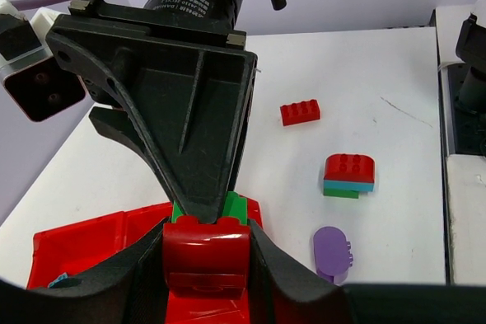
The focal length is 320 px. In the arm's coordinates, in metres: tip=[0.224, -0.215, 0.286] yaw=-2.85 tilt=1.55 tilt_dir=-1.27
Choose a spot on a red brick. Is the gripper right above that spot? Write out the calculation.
Red brick: at (207, 257)
Where the gripper would land: (209, 225)
Gap right in the picture ≈ 0.007 m
Gap up in the picture ≈ -0.027 m
Picture right, in the arm's axes = (cos(yaw), sin(yaw)) = (cos(-2.85), sin(-2.85)) = (-0.958, -0.287)
Picture up, in the arm's axes = (-sin(yaw), cos(yaw)) = (0.287, -0.958)
Move = gap right * picture right + gap up * picture up = 0.007 * (-0.958, -0.287) + (-0.027) * (0.287, -0.958) = (-0.014, 0.024) m
Goal = tip + move = (0.224, -0.215) + (-0.014, 0.024) = (0.210, -0.191) m
Length of the move = sqrt((-0.014)^2 + 0.024^2) = 0.028 m
Lined up (within 0.02 m)? 0.028 >= 0.02, so no
